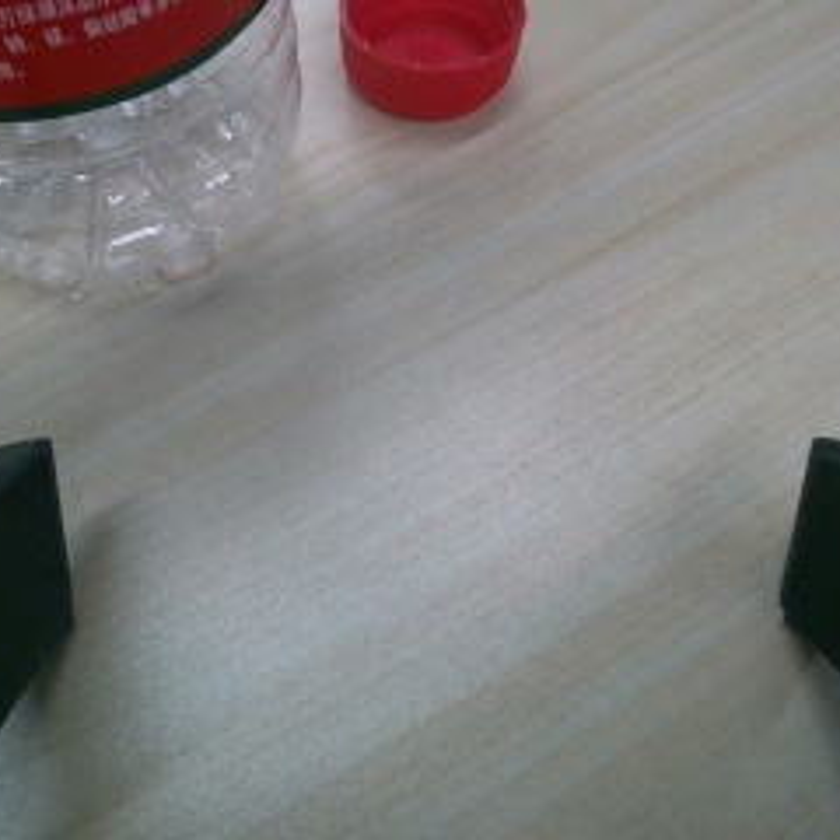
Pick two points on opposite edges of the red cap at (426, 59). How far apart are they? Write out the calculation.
True size ≈ 2.9 cm
Edges: (344, 59), (512, 59)
Size in the image = 512 - 344 = 168 px
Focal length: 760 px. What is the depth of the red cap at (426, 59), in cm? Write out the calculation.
Depth = focal length × true size / size in the image = 760 × 2.9 / 168 = 13.1 cm
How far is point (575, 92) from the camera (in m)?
0.141
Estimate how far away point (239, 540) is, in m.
0.102
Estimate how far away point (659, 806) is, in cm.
8.8
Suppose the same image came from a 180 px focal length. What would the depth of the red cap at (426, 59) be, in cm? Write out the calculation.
Depth = focal length × true size / size in the image = 180 × 2.9 / 168 = 3.1 cm
